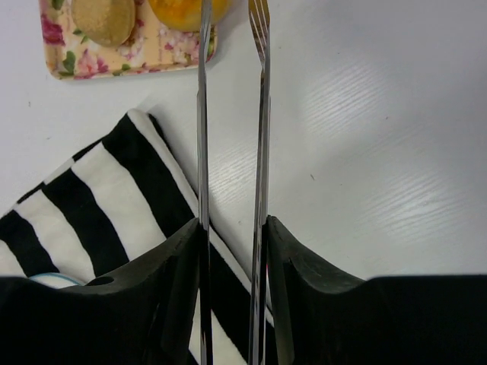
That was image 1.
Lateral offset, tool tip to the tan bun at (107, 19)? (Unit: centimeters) left: 12.7
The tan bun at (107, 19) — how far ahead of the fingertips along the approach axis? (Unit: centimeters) 22.8
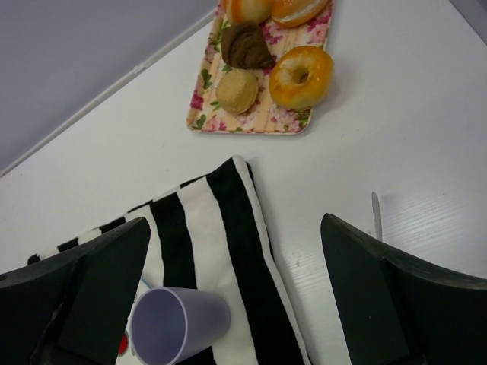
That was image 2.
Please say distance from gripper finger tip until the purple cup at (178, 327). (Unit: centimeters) 27.4
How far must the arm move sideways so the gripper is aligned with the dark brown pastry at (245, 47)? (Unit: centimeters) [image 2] right: 0.8
